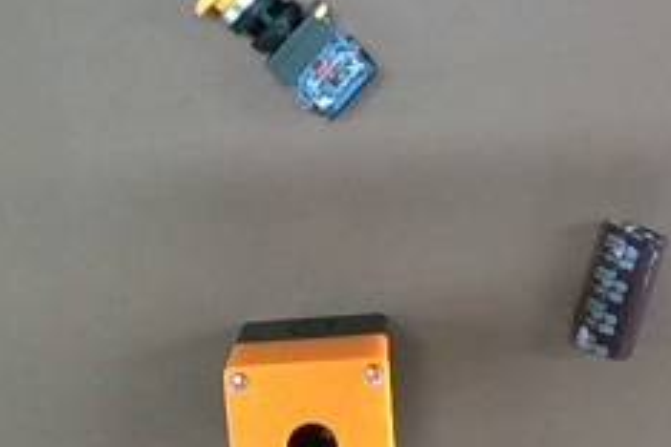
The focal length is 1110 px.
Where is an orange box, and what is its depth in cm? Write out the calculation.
Position in the image: (311, 416)
Edges: (226, 429), (392, 417)
Apparent size = sqrt((392 - 226)**2 + (429 - 417)**2) = 166 px
Real size ~ 7.2 cm
Distance from the camera = focal length * real size / apparent size = 1110 * 7.2 / 166 = 48.1 cm
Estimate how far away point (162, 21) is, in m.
0.51
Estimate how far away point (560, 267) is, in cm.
54.4
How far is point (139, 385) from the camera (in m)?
0.54
